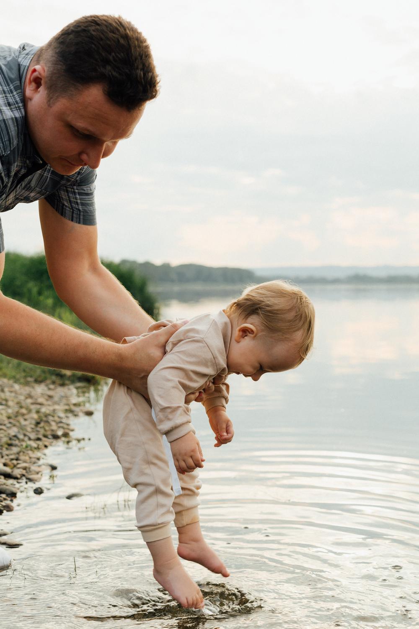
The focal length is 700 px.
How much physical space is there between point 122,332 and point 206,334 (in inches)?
25.7

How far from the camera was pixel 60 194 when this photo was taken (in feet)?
10.5

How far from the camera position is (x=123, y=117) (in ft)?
8.50

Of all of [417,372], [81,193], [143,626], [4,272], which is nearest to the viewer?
[143,626]

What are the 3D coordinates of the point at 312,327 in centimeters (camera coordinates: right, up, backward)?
(41, -5, -280)

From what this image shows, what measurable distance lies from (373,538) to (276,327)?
1.37 meters

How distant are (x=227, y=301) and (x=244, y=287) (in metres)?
22.0

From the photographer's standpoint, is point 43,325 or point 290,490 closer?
point 43,325

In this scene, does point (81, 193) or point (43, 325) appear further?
point (81, 193)

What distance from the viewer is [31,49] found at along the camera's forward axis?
280 cm

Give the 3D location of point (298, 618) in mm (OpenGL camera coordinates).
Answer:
(330, -1119, -2580)

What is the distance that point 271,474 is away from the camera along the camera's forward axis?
4406 mm

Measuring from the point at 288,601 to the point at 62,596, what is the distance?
2.90 ft

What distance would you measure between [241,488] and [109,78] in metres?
2.54

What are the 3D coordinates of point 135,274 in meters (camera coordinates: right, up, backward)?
(-1.48, 0.80, -13.97)

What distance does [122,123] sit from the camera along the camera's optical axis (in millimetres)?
2615

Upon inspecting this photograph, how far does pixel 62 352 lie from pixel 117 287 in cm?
74

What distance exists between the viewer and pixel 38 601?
8.87 feet

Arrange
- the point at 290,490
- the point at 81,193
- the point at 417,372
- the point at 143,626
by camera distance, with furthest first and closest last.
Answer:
the point at 417,372 → the point at 290,490 → the point at 81,193 → the point at 143,626

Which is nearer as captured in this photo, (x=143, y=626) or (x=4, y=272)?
(x=143, y=626)

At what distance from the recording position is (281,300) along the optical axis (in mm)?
2742

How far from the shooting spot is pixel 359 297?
116 ft

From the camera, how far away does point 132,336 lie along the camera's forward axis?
319 cm
